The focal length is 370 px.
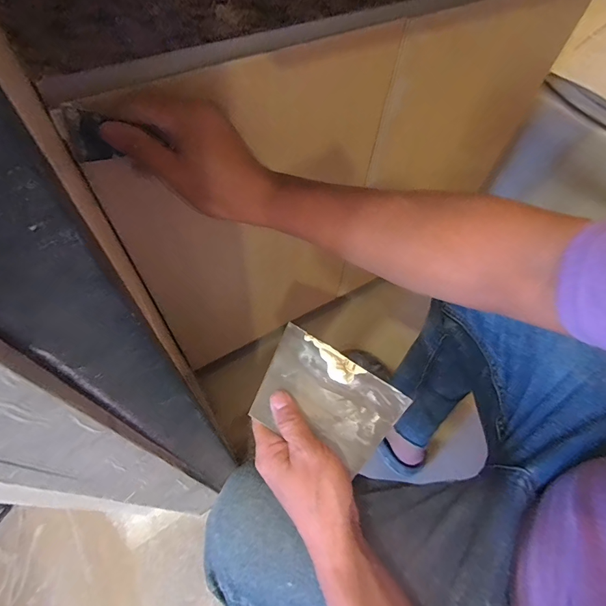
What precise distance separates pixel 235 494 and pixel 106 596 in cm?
47.2

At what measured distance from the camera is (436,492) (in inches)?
16.73

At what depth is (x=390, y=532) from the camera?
363mm

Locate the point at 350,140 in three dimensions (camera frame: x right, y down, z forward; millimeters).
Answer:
(62, -215, 496)

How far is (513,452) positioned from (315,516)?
0.25 meters

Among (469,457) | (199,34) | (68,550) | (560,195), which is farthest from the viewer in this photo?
(560,195)

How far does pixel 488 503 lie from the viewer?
380 mm

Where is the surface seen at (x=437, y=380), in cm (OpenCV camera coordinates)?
(21.4, 12.2, 59.4)

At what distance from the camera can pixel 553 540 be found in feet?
1.09

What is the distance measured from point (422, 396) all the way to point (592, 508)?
1.059 ft

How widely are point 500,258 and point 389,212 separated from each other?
3.77 inches

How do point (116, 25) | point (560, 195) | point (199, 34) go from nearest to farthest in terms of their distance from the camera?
point (116, 25) → point (199, 34) → point (560, 195)

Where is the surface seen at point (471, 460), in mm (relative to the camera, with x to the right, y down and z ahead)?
(350, 327, 776)

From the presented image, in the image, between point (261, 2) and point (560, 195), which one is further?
point (560, 195)

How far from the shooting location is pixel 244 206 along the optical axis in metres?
0.31

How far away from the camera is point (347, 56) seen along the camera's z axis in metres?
0.40

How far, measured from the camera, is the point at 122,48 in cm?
27.1

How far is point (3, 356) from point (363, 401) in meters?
0.30

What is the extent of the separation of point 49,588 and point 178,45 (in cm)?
85.6

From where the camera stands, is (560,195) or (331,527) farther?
(560,195)

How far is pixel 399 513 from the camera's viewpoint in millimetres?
381

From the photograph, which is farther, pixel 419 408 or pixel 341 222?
pixel 419 408

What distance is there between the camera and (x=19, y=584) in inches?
24.74
